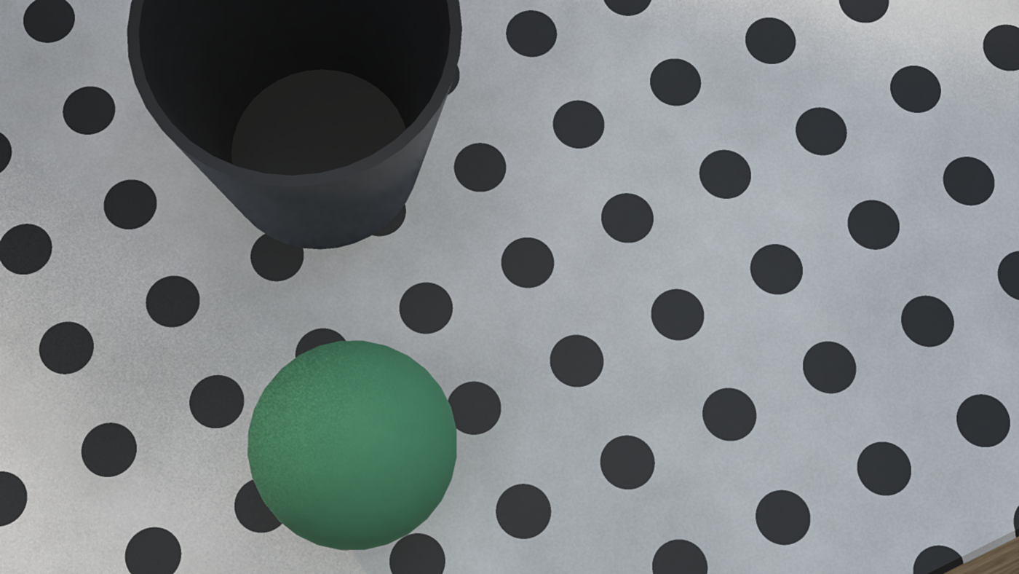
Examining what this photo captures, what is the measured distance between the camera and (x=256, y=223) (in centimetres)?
50.5

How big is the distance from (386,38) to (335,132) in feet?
0.125

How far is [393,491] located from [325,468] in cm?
1.9

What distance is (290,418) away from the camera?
45.0 cm

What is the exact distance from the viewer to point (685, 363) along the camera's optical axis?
512 mm

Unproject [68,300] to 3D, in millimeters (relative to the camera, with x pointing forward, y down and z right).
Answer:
(512, 4, -130)

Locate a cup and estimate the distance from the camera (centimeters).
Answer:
(300, 103), 52.8 centimeters

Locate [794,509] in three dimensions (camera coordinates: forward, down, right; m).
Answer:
(0.500, 0.064, 0.082)

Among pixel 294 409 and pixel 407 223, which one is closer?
pixel 294 409

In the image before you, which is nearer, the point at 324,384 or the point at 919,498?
the point at 324,384

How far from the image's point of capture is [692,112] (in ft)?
1.755

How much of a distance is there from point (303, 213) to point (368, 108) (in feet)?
0.245

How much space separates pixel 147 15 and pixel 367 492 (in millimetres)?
134

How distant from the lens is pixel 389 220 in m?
0.519

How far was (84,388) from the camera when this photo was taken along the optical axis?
0.505 m

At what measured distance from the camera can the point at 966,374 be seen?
51.3 cm

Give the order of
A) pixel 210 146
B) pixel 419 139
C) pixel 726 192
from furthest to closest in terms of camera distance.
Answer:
pixel 726 192 → pixel 210 146 → pixel 419 139

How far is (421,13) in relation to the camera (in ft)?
1.545
